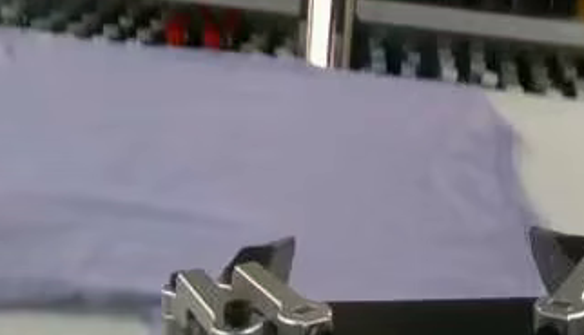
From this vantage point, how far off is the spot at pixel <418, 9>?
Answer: It's roughly 1.097 m from the lens.
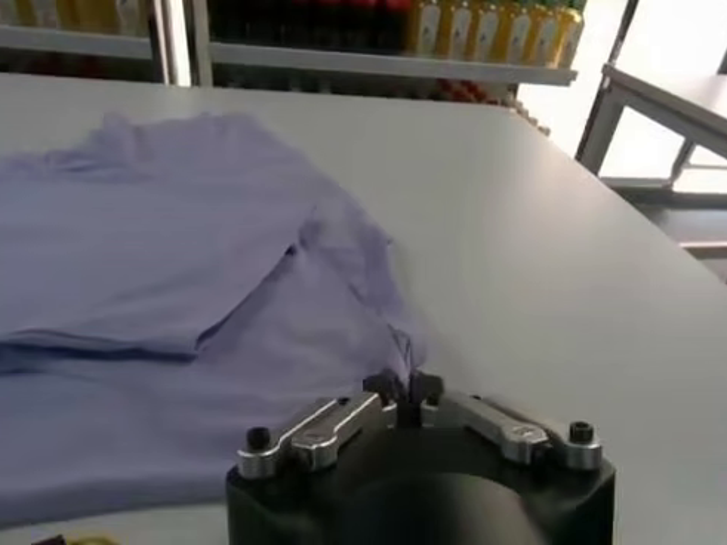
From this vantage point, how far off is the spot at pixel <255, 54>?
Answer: It's roughly 1.065 m from the lens.
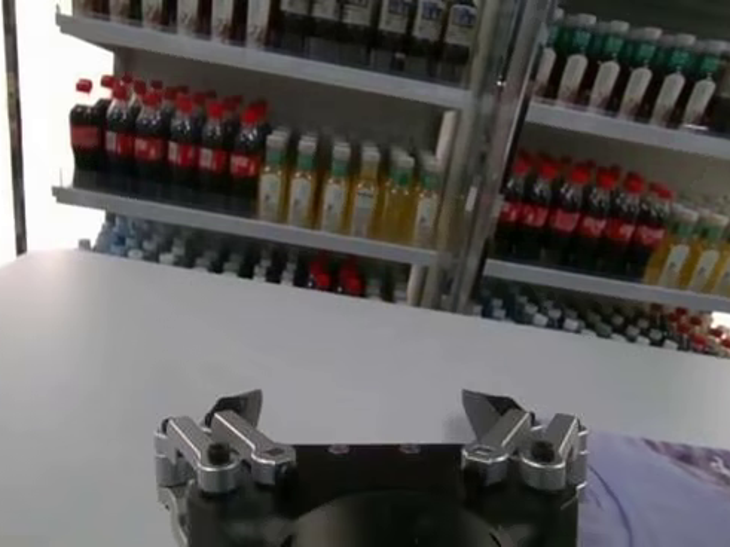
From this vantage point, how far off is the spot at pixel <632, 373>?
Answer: It's roughly 0.589 m from the lens.
